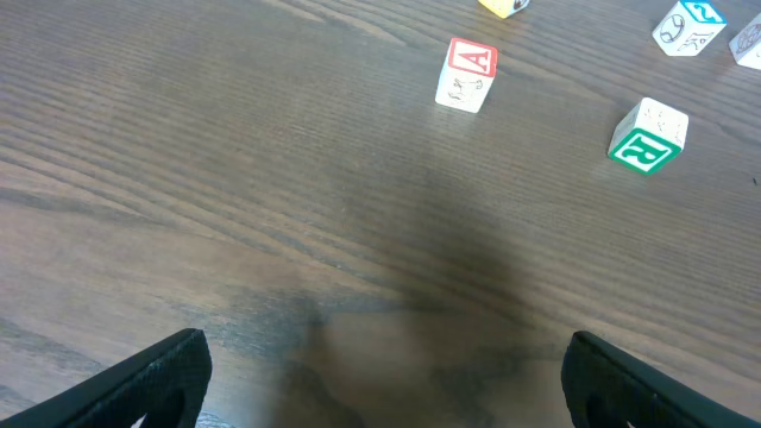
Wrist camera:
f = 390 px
> Relative to where the hand is now, is the green-faced cube at (651,131) left or right? Answer in a sentence.
To grasp the green-faced cube at (651,131), the jaws have to slide right.
> Advance the TCP 90 millimetres along its approach direction: would it remain short of the green-faced cube at (651,131)?
Yep.
> To aim straight at the green-faced cube at (651,131), how far up or down in the end effector's frame should the gripper travel? Answer in a sentence.
The gripper's vertical error to the green-faced cube at (651,131), expressed in its own frame, is 17 millimetres up.
